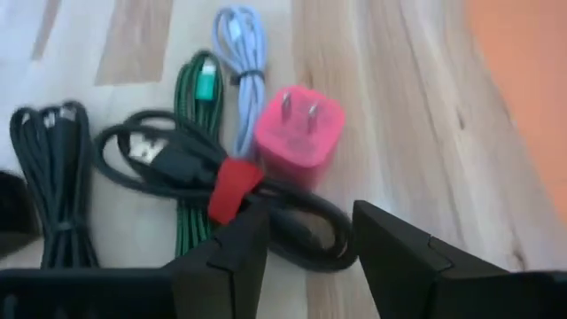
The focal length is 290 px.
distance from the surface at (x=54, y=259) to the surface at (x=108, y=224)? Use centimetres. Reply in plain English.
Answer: Approximately 2.7 cm.
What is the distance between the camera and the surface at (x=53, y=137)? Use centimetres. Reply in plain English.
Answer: Approximately 15.0 cm.
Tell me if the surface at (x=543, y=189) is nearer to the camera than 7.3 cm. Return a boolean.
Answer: False
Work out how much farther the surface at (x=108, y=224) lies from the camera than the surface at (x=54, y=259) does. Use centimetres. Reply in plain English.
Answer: Close to 2.2 cm.
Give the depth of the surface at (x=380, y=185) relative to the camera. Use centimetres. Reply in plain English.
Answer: Close to 15.4 cm.
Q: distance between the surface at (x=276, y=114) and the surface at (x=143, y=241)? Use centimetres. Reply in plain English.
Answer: Straight line: 9.7 cm.
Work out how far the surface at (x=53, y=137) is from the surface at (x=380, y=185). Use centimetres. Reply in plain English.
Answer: Looks like 17.4 cm.
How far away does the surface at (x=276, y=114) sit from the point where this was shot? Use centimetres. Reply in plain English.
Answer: Roughly 12.9 cm.
